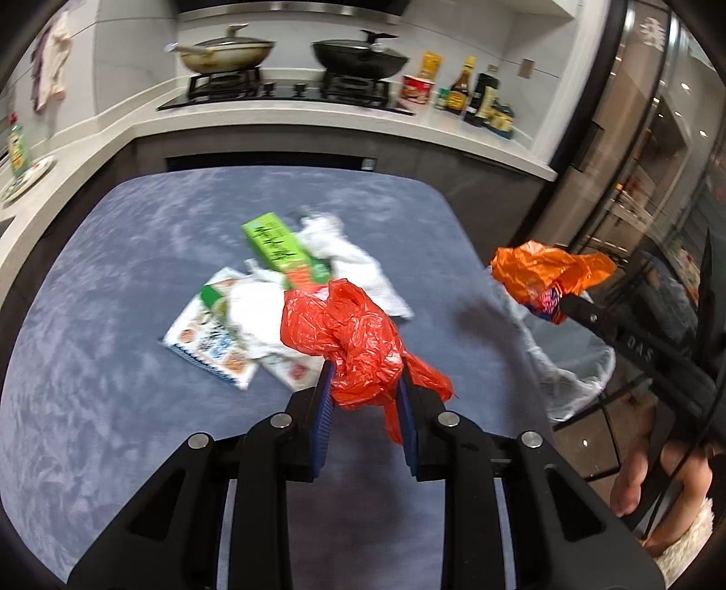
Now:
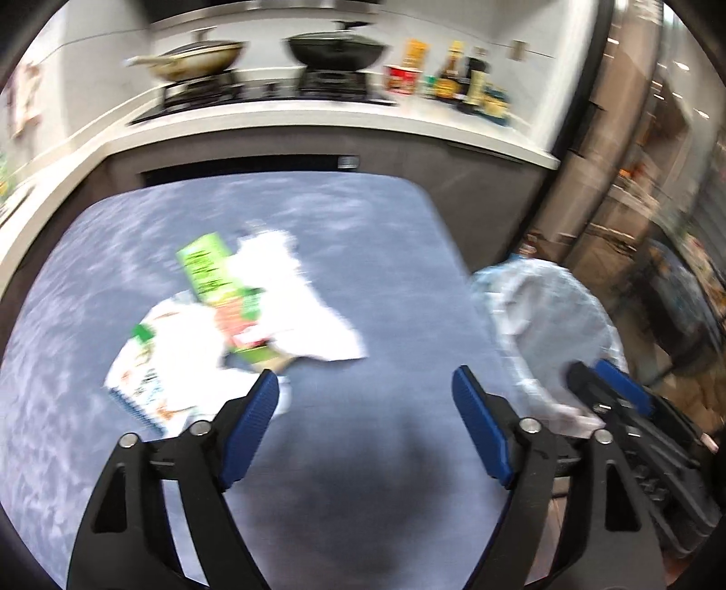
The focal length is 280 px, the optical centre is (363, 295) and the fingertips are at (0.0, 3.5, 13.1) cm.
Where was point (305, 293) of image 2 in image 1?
[367, 264]
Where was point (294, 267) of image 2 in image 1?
[351, 245]
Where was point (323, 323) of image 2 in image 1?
[384, 287]
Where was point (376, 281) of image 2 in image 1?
[414, 263]
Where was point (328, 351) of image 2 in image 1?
[388, 310]
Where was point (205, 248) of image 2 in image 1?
[267, 224]
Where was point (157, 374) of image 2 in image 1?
[224, 331]
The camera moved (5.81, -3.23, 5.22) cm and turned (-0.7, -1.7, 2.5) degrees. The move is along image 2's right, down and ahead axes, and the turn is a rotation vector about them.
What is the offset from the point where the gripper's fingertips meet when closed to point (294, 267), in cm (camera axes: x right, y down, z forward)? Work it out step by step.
In image 1: (351, 245)
Lens distortion: small
Corrected for the turn = (351, 245) rotated by (0.7, 1.7, -2.5) degrees = (357, 242)
Parallax in x = 357 - 294 = 63 px
Pixels from centre = 357 - 363 = -6 px
Depth = (focal length * move right - pixels from centre * move ahead) / parallax = (280 * 5.81 - (-6) * 5.22) / 63 = (1626.8 - (-31.32)) / 63 = 1658.12 / 63 = 26.3 cm
Right of the camera: about -6.7 cm
Down from the camera: about -2.7 cm
From the fingertips = (right, down, depth) - fingertips = (-6.7, -2.7, 26.3) - (0.0, 3.5, 13.1) = (-6.7, -6.2, 13.2) cm
Between the fingers? no
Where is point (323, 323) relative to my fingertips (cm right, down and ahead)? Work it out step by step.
In image 1: (384, 287)
Lens distortion: small
Corrected for the turn = (384, 287) rotated by (0.7, 1.7, -2.5) degrees = (392, 282)
Parallax in x = 392 - 323 = 69 px
Pixels from centre = 392 - 363 = 29 px
Depth = (focal length * move right - pixels from centre * move ahead) / parallax = (280 * 5.81 - 29 * 5.22) / 69 = (1626.8 - 151.38) / 69 = 1475.42 / 69 = 21.4 cm
Right of the camera = (x - centre x) * depth / focal length = (323 - 363) * 21.4 / 280 = -3.1 cm
Down from the camera = (y - centre y) * depth / focal length = (323 - 295) * 21.4 / 280 = 2.1 cm
From the fingertips = (right, down, depth) - fingertips = (-3.1, 2.1, 21.4) - (0.0, 3.5, 13.1) = (-3.1, -1.4, 8.3) cm
Between the fingers? no
